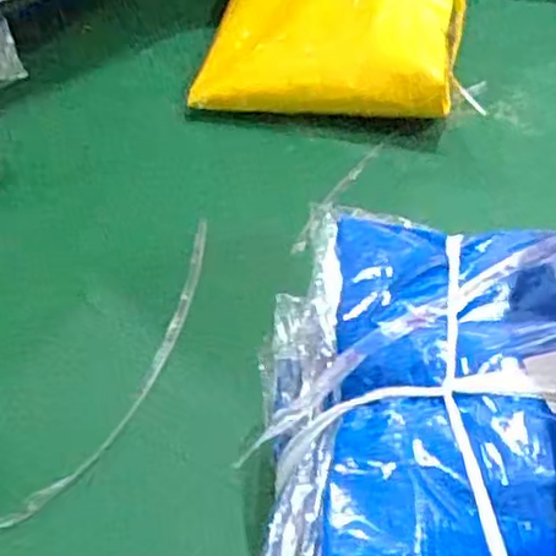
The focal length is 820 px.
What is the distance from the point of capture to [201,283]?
2.101 ft

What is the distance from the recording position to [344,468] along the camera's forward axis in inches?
13.78

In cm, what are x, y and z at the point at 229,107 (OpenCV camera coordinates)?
(-4.5, -16.2, 77.7)

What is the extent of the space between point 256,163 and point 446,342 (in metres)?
0.397

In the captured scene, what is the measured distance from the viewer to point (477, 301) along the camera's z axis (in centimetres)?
38.9

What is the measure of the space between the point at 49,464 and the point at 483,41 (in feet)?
1.978

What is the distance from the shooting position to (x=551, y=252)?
0.410m

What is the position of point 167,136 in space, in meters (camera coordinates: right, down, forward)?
(-0.100, -0.130, 0.759)

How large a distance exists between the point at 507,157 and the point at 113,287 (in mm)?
367

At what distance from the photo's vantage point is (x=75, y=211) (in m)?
0.722

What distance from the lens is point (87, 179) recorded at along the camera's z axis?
2.418 feet

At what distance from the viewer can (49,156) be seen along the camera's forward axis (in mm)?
739

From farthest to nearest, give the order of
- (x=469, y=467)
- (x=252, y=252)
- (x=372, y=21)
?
(x=372, y=21)
(x=252, y=252)
(x=469, y=467)

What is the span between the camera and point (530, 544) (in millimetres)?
315

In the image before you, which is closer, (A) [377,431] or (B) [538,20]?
(A) [377,431]

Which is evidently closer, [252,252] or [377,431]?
[377,431]

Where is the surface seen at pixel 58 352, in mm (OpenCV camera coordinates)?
(-164, 55, 645)

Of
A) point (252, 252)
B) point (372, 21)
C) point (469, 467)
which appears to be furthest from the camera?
point (372, 21)

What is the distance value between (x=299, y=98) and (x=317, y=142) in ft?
0.149

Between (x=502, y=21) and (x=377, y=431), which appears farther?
(x=502, y=21)

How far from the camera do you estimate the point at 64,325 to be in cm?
65.8

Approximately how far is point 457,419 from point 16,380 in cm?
38.4

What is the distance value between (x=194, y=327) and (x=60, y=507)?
0.489 feet
